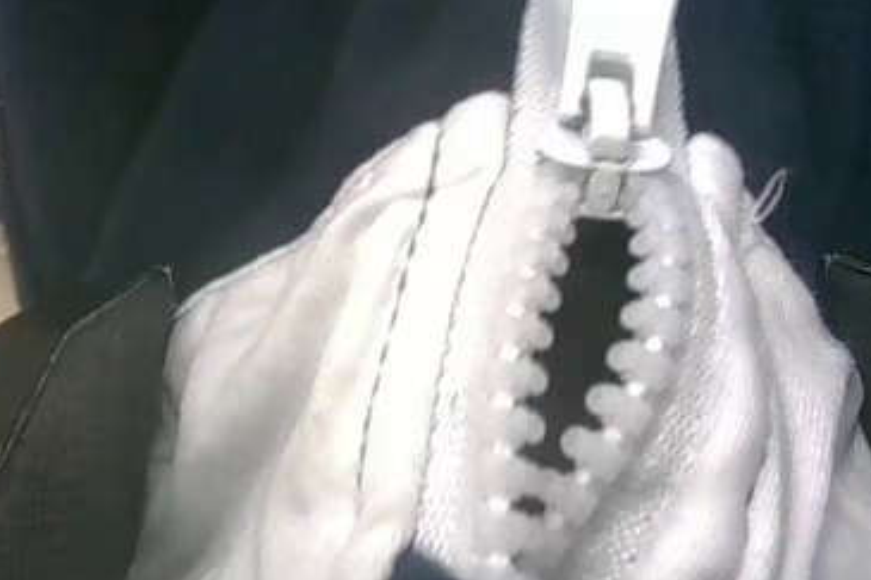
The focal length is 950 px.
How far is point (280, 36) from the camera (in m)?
0.097
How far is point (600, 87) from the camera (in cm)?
8.2
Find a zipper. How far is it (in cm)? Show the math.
Location: (595, 139)
Edge pixels: (511, 123), (679, 145)
Size in the image = √((679 − 511)² + (145 − 123)²) = 169 px
Physical size ≈ 1.5 cm
Distance = focal length × physical size / size in the image = 950 × 1.5 / 169 = 8.4 cm
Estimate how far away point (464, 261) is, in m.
0.079
